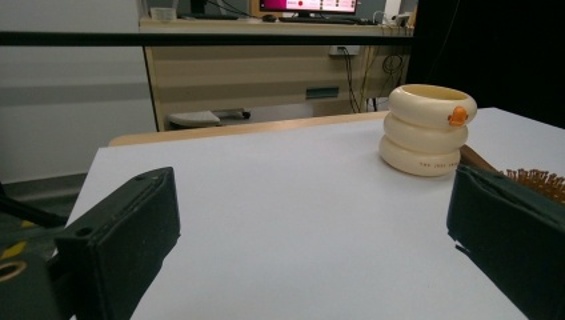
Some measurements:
[request] How far should the jaws open to grab the cup?
[reply] 9.8 centimeters.
[request] Depth to the cup, please.
[reply] 34.0 centimeters.
